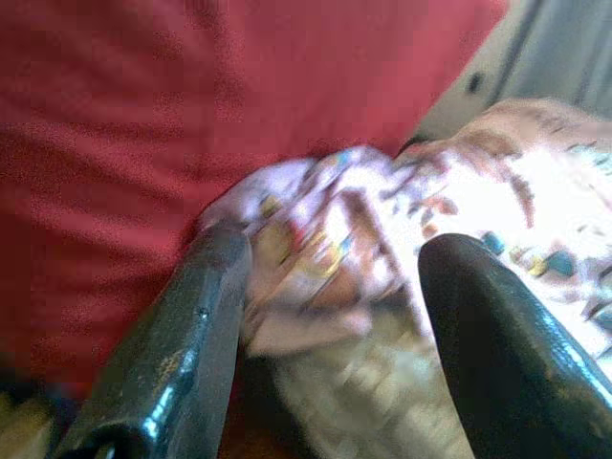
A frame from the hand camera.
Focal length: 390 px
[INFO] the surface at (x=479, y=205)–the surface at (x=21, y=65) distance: 765 mm
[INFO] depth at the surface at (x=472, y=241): 91 mm
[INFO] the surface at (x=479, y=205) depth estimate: 795 mm
